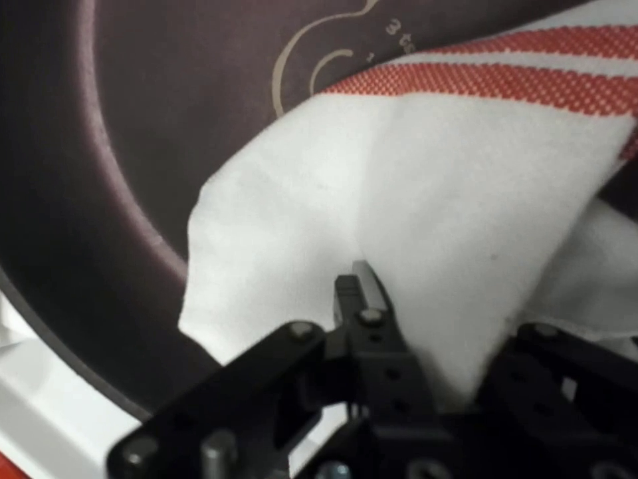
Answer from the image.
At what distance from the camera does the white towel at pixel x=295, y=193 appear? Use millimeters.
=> Estimated at 169 mm.
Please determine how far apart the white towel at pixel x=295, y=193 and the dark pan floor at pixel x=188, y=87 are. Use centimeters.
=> Around 6.8 cm, point to point.
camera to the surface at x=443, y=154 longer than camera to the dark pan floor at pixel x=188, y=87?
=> No.
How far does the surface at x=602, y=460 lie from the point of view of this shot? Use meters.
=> Approximately 0.077 m.
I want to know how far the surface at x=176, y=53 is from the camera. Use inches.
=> 7.4 in.
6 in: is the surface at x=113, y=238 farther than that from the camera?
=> Yes.
